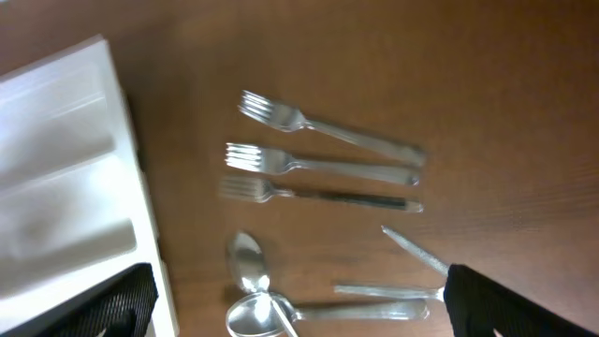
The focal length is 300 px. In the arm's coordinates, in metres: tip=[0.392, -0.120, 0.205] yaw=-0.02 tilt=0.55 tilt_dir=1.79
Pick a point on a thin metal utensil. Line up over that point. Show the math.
Thin metal utensil: at (248, 188)
Going straight down, the gripper lands at: (328, 224)
Offset right in the image ≈ -0.084 m
Offset up in the image ≈ 0.035 m
Image right, in the arm's axes = (cos(yaw), sin(yaw)) = (cos(-0.02), sin(-0.02)) = (1.000, -0.020)
Image up, in the arm's axes = (-sin(yaw), cos(yaw)) = (0.020, 1.000)
Move = offset right × image right + offset up × image up = -0.084 × (1.000, -0.020) + 0.035 × (0.020, 1.000) = (-0.083, 0.037) m
Goal = tip + move = (0.392, -0.120) + (-0.083, 0.037) = (0.309, -0.083) m
Distance to move = √((-0.083)² + 0.037²) = 0.091 m
Already lined up (within 0.02 m)? 0.091 ≥ 0.02, so no
